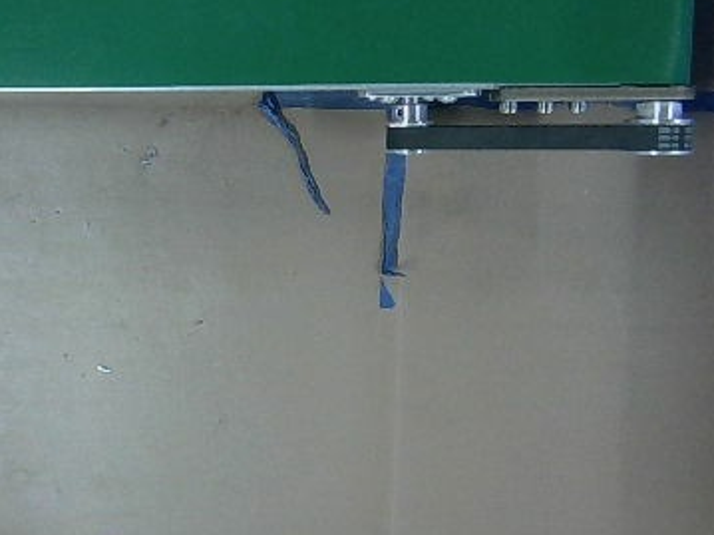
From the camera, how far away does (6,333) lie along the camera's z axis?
0.448 meters

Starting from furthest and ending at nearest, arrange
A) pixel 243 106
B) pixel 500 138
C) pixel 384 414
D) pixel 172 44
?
pixel 384 414, pixel 243 106, pixel 500 138, pixel 172 44

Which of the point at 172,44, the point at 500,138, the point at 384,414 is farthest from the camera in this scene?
the point at 384,414

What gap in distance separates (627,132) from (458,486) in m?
0.200

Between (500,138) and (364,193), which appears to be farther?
(364,193)

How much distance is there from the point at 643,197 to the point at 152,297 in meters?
0.244

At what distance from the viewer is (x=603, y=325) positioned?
46.4 centimetres

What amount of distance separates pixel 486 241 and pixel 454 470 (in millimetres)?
117

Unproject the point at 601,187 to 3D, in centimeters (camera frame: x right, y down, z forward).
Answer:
(11.8, -3.9, 45.3)

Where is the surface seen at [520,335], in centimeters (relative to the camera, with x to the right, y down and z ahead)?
(8.1, 3.3, 46.3)

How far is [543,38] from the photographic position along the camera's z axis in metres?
0.370

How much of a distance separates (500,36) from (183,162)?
162 millimetres

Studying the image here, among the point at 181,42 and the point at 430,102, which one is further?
the point at 430,102

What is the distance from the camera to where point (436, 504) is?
0.474 m

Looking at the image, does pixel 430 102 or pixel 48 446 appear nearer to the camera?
pixel 430 102

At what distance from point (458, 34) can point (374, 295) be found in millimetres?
141

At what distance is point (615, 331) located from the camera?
1.525 feet

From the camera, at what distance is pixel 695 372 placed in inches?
18.52

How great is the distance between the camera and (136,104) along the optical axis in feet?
1.425

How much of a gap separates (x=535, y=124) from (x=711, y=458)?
0.210 m

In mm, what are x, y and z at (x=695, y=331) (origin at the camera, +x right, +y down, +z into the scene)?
(168, 32, 467)

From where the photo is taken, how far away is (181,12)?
361 millimetres

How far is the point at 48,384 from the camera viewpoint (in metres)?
0.454
